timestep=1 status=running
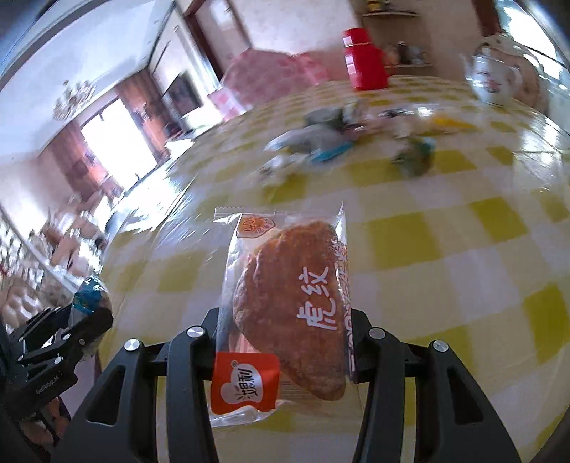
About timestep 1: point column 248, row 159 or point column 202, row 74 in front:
point column 248, row 159
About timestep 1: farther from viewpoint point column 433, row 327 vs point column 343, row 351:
point column 433, row 327
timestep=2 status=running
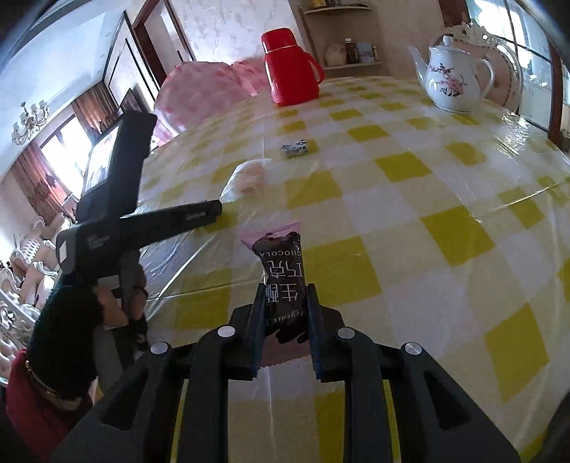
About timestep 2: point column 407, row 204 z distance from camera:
179 millimetres
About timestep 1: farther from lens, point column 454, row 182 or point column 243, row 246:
point column 454, row 182
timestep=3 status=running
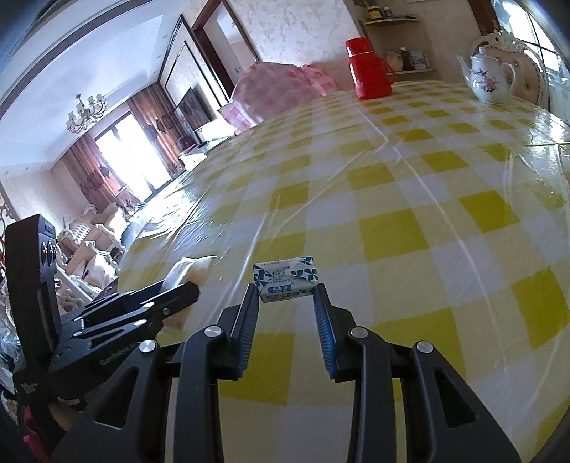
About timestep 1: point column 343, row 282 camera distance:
93 millimetres
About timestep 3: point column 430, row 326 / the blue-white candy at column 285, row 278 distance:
100 millimetres
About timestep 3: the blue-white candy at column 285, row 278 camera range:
123 millimetres
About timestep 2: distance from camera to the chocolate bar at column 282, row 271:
112 millimetres
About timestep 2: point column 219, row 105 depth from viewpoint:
1007 millimetres
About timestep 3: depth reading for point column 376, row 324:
128 millimetres
